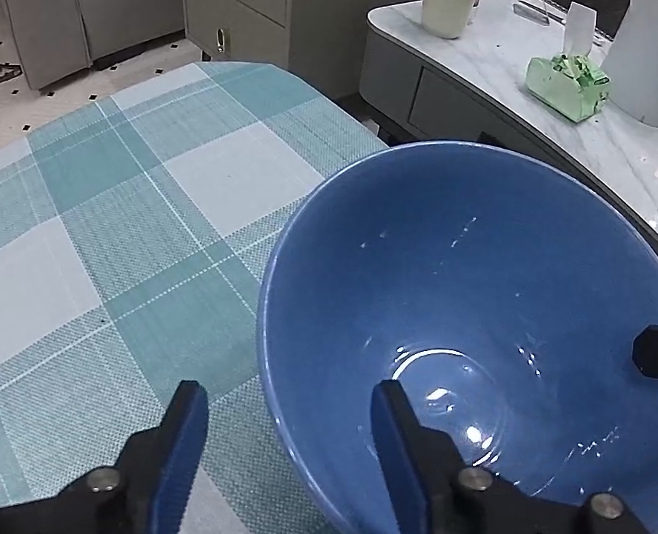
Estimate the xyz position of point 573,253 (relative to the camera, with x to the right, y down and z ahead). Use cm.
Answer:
(11.0, -0.6, 18.4)

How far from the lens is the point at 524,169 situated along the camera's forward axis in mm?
182

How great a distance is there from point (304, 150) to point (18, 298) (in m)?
0.202

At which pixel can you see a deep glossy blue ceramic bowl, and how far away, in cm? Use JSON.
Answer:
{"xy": [473, 315], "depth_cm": 20.2}

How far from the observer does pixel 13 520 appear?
0.062 metres

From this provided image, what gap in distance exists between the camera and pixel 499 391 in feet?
0.639

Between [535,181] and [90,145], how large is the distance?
10.98 inches

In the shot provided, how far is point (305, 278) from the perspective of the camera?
14.8 centimetres

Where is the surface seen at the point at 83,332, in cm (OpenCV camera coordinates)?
(-12.3, 3.3, 20.3)

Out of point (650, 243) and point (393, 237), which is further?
point (650, 243)

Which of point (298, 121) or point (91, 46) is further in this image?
point (91, 46)

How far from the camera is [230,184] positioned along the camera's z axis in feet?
0.886

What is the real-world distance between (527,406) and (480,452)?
0.031 m

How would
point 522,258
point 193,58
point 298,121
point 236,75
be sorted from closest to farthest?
point 522,258
point 298,121
point 236,75
point 193,58

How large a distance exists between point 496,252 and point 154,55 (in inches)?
50.06

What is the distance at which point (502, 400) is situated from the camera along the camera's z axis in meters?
0.193

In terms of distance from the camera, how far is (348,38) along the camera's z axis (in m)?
0.760

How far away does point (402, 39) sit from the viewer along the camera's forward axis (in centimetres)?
60.0
